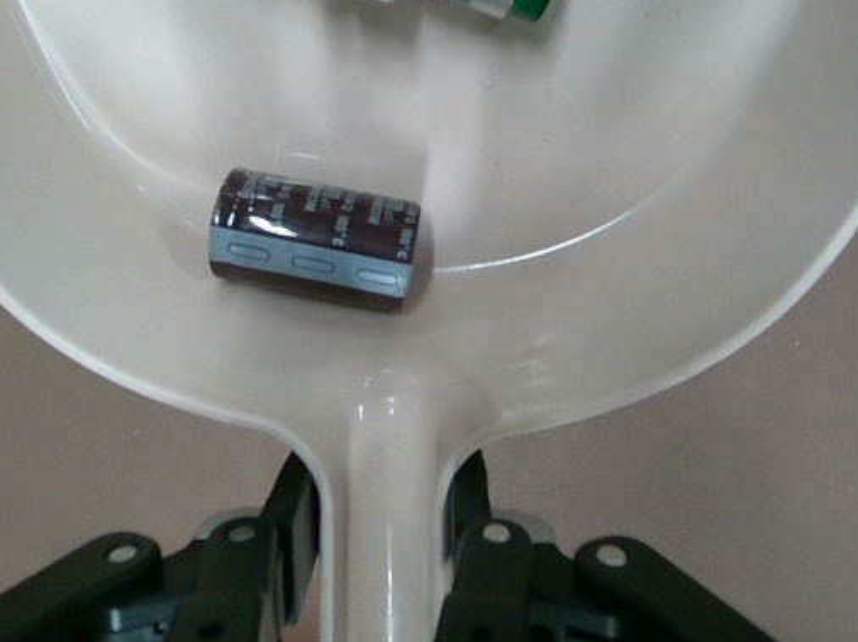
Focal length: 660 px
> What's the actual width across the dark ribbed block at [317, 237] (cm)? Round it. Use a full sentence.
The real width of the dark ribbed block at [317, 237] is roughly 3 centimetres.
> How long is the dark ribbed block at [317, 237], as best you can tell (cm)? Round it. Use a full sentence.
The longest side of the dark ribbed block at [317, 237] is approximately 5 centimetres.
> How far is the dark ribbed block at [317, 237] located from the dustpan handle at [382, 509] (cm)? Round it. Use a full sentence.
Going straight from the dark ribbed block at [317, 237] to the dustpan handle at [382, 509] covers 8 centimetres.
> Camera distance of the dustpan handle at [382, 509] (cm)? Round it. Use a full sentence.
Measured from the camera, the dustpan handle at [382, 509] is 13 centimetres away.
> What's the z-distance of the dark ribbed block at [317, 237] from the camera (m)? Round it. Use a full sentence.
The z-distance from the camera to the dark ribbed block at [317, 237] is 0.18 metres.
